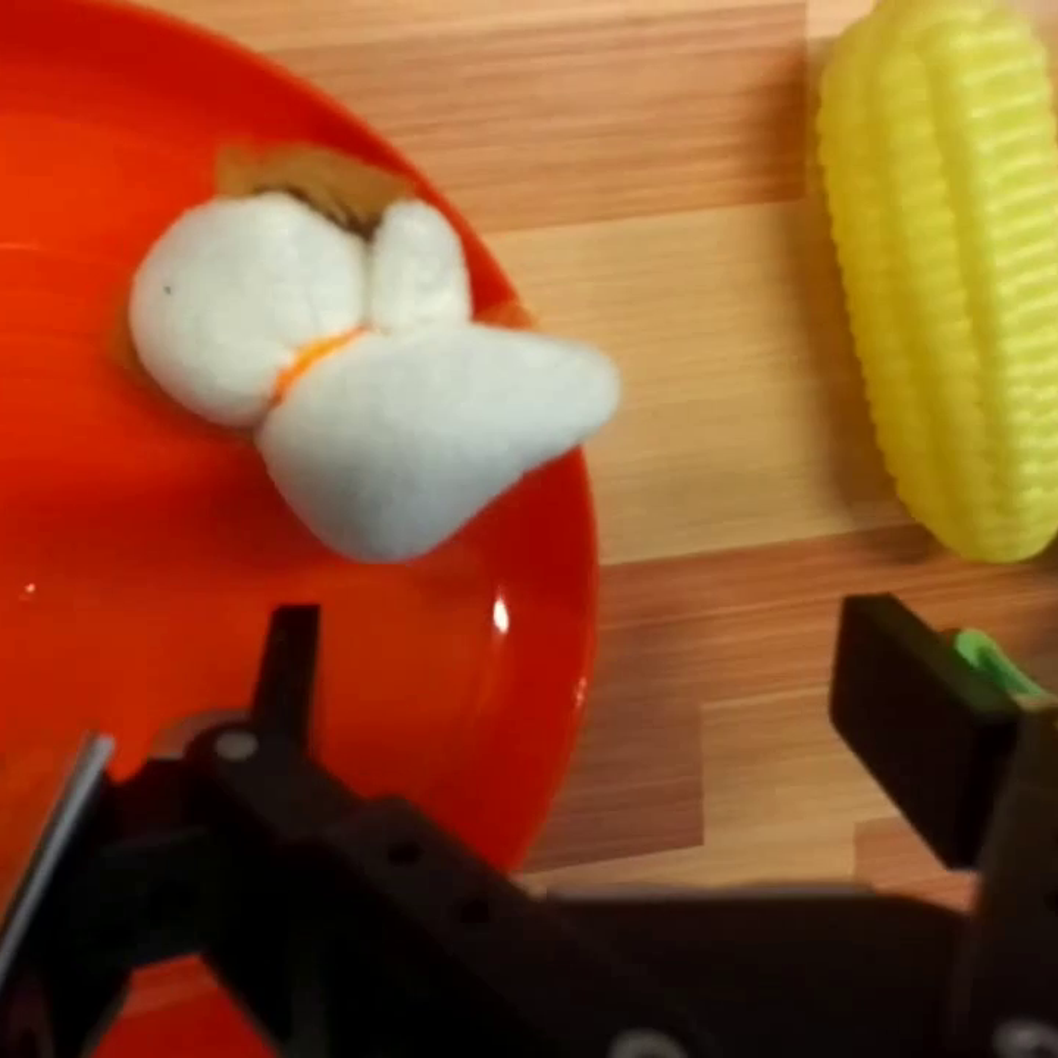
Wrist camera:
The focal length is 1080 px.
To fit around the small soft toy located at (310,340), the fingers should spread 0.040 m.
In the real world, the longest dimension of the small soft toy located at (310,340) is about 0.058 m.
